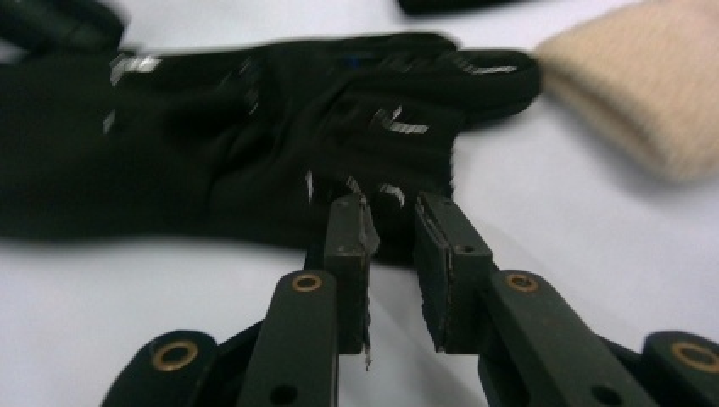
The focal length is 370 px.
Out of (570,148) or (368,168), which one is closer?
(368,168)

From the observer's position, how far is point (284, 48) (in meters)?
0.147

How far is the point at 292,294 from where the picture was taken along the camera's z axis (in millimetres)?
62

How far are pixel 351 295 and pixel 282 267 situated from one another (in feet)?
0.137

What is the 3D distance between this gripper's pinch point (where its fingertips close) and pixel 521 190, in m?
0.050

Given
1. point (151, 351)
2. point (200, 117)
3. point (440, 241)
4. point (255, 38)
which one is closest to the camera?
point (151, 351)

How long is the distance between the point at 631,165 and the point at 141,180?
0.162 meters

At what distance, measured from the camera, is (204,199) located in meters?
0.113

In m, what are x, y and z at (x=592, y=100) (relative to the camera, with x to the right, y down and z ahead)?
(0.081, -0.036, 0.127)

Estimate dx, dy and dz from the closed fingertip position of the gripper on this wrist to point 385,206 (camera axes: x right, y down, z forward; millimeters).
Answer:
(-1, -6, -11)

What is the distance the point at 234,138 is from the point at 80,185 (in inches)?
1.92

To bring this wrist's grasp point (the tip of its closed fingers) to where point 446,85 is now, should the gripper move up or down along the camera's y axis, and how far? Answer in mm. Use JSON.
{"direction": "up", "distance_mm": 45}

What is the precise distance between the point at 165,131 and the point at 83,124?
3.1cm

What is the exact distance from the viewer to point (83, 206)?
4.57 inches

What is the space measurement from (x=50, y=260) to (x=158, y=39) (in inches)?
4.96

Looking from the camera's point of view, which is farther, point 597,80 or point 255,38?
point 255,38

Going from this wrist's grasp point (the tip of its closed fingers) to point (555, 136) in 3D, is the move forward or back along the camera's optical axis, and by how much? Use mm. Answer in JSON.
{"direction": "forward", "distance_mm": 23}

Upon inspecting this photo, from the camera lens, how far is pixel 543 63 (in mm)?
137

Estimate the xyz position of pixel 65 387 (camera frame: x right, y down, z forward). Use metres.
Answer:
(-0.088, 0.055, 0.109)

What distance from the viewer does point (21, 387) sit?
4.35 inches

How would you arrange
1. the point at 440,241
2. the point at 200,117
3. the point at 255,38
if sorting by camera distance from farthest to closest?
the point at 255,38 → the point at 200,117 → the point at 440,241

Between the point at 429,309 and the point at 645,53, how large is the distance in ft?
0.382

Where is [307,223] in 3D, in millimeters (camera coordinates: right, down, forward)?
(-15, 6, 106)

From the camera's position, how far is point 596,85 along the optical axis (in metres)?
0.121

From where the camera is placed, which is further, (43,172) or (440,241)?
(43,172)

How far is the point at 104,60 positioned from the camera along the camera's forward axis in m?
0.152

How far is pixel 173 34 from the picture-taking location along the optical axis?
19.5cm
